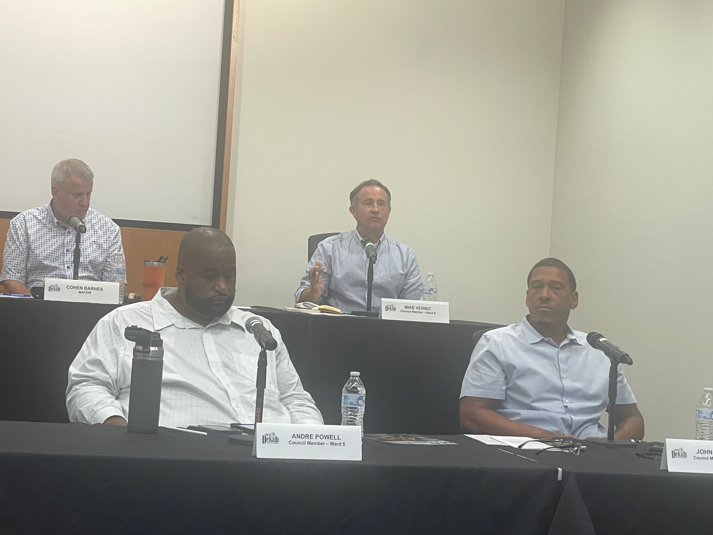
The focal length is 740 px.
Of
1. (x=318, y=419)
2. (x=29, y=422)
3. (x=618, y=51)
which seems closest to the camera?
(x=29, y=422)

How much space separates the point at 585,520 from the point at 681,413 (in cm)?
262

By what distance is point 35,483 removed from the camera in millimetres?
1209

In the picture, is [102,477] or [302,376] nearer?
[102,477]

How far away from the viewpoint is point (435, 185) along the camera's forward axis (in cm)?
525

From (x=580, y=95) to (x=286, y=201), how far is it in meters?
2.16

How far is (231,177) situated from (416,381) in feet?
7.78

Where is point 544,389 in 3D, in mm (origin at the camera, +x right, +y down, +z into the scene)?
(617, 399, 2420)

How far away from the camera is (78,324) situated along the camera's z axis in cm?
286

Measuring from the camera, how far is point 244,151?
4.98 metres

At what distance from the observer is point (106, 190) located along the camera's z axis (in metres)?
4.77

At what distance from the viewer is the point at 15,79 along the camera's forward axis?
4.67 metres

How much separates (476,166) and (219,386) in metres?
3.64

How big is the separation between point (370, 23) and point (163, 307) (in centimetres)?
356

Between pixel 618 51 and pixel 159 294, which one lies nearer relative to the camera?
pixel 159 294

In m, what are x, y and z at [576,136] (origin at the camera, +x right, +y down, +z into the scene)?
(1.53, -0.90, 5.10)

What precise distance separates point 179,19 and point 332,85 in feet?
3.59

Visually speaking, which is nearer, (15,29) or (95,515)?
(95,515)

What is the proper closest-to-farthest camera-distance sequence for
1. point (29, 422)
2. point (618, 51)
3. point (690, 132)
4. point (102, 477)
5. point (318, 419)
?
point (102, 477), point (29, 422), point (318, 419), point (690, 132), point (618, 51)

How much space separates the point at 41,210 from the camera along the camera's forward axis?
3.96m

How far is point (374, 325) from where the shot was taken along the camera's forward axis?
314cm

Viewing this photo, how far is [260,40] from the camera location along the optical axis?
4.98m

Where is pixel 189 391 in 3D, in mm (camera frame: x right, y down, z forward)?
(-460, 342, 2033)
